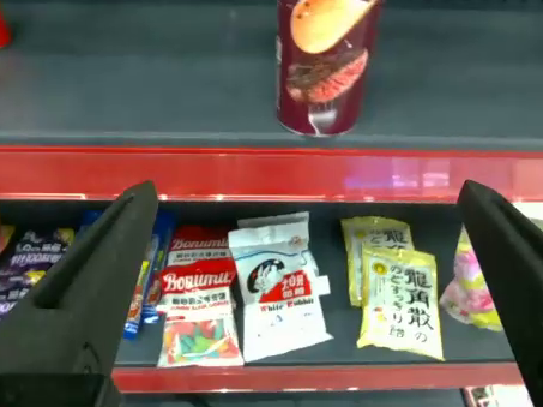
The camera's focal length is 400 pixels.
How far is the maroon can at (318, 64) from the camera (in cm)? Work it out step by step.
Real size ≈ 6.0 cm
Edge pixels: (279, 64), (368, 64)
Size in pixels = 368 - 279 = 89 px
Distance from the camera = focal length · real size / size in pixels = 400 · 6.0 / 89 = 27.0 cm
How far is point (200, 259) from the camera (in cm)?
67.0
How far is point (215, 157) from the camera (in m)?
0.286
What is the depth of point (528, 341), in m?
0.091
